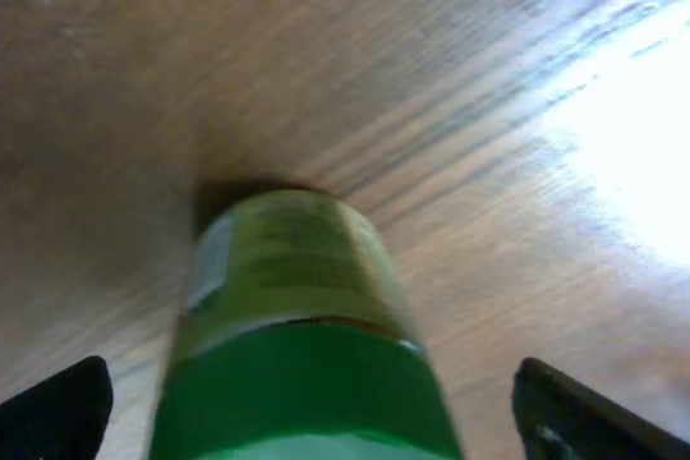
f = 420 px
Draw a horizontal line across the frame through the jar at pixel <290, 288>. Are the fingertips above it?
no

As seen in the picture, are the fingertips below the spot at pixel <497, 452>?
no

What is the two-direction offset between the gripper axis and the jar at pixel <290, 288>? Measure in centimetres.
left 0.3 / up 2.1

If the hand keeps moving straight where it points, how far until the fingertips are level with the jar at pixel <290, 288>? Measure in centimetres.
0.6

